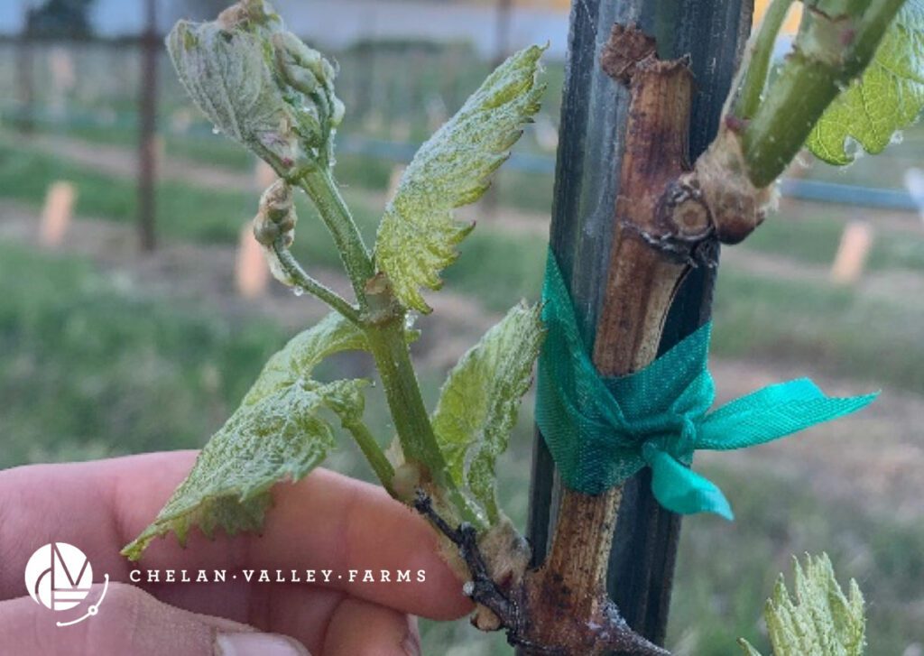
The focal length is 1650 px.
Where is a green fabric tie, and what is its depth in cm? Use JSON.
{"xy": [655, 414], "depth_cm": 22.4}
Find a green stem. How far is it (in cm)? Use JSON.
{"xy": [385, 341], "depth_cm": 23.3}
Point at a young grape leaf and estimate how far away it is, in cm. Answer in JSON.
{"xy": [455, 178], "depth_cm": 22.6}
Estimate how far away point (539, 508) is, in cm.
25.4
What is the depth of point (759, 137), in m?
0.197
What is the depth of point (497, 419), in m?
0.241
